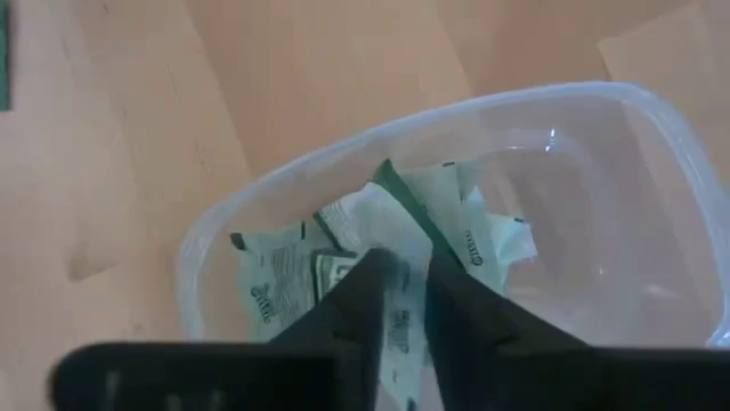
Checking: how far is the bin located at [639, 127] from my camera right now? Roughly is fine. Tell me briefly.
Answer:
134 millimetres or so.
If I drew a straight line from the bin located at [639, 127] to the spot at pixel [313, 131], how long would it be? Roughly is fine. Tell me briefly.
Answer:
Straight line: 123 millimetres.
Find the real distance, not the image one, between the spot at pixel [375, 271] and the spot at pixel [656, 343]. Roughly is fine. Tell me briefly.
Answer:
About 124 millimetres.
